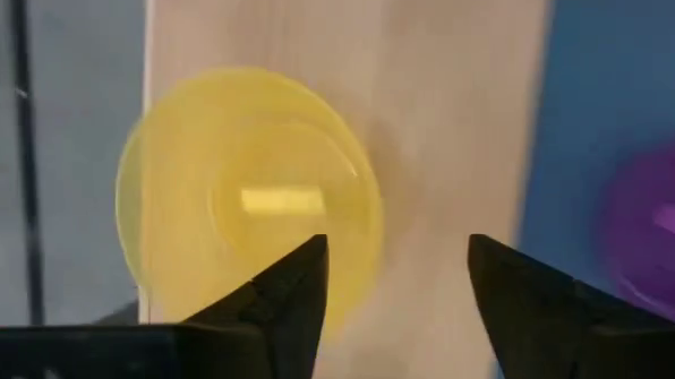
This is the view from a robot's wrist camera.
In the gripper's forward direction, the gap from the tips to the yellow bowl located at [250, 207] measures 9 centimetres.
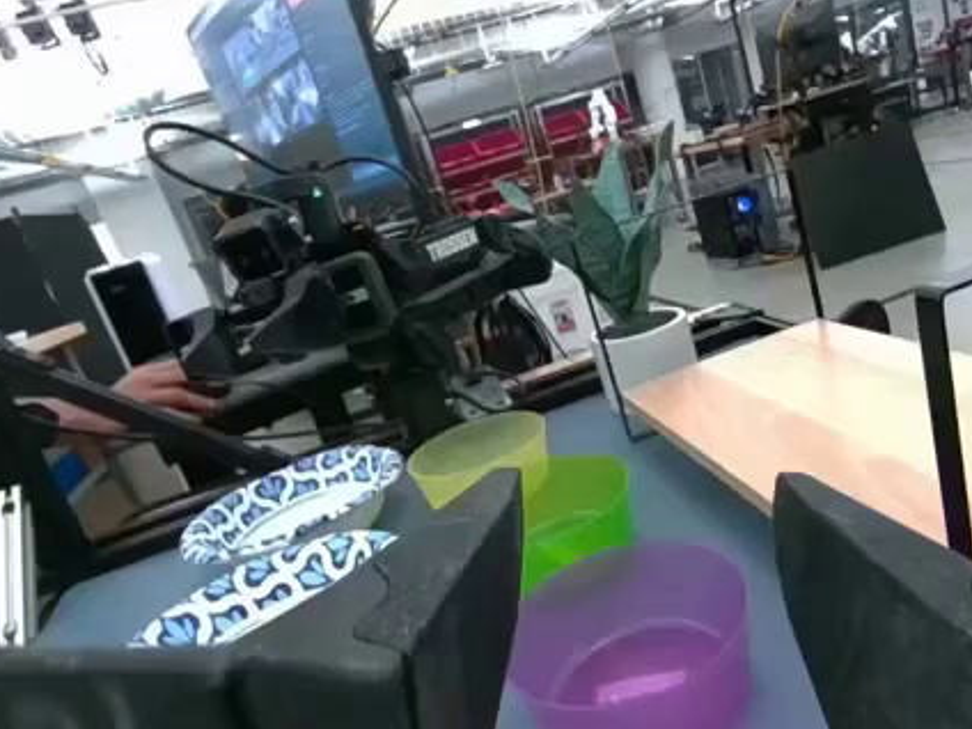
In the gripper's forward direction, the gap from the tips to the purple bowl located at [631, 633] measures 22 centimetres.
